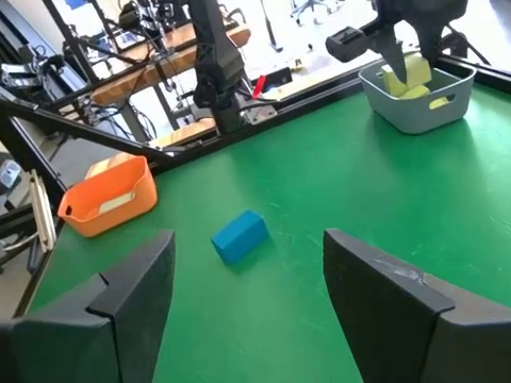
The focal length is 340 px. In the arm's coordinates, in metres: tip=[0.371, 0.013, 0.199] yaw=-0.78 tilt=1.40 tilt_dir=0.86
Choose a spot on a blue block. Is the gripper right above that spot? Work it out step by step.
Blue block: at (241, 235)
Going straight down, the gripper lands: below the image
Error right in the image ≈ -0.053 m
Error up in the image ≈ 0.222 m
Image right, in the arm's axes = (cos(yaw), sin(yaw)) = (cos(-0.78), sin(-0.78)) = (0.711, -0.703)
Image up, in the arm's axes = (-sin(yaw), cos(yaw)) = (0.703, 0.711)
Move = error right × image right + error up × image up = -0.053 × (0.711, -0.703) + 0.222 × (0.703, 0.711) = (0.118, 0.195) m
Target = tip + move = (0.371, 0.013) + (0.118, 0.195) = (0.489, 0.208) m
Distance to move = √(0.118² + 0.195²) = 0.228 m
Lined up (within 0.02 m)? 0.228 ≥ 0.02, so no
